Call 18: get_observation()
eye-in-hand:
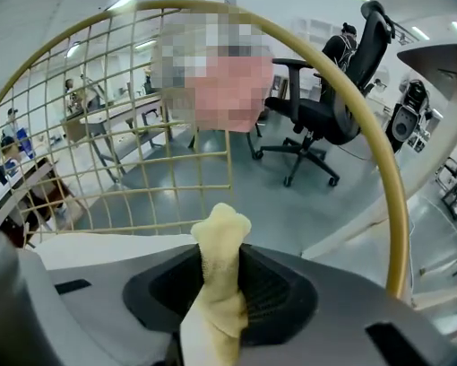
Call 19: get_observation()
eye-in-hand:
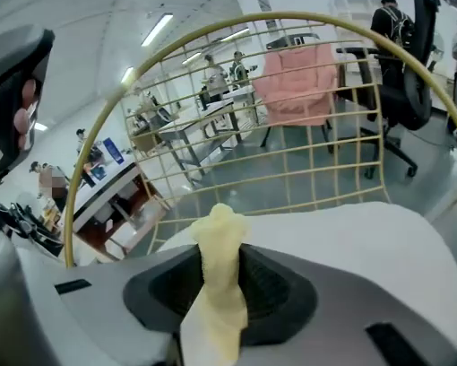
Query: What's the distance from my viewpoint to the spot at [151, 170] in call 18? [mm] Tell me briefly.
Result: Estimated at 1000 mm.
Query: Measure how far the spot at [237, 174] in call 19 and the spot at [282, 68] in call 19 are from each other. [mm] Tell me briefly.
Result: Approximately 1165 mm.
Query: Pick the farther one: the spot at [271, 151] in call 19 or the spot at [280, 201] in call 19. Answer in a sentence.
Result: The farther one is the spot at [271, 151] in call 19.
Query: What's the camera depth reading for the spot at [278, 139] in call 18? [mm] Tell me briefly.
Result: Maybe 1376 mm.
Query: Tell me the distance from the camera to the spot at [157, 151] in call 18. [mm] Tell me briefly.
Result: 1224 mm, roughly.
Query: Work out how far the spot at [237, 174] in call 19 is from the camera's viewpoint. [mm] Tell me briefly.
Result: Estimated at 1093 mm.
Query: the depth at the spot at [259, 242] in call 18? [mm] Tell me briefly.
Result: Around 604 mm.
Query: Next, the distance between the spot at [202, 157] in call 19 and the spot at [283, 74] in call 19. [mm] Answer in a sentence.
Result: The distance is about 1149 mm.
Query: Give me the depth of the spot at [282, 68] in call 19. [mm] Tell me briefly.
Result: 1026 mm or so.
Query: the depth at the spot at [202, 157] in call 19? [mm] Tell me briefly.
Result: 1178 mm.
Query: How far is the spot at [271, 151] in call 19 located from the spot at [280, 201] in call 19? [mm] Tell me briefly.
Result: Around 556 mm.
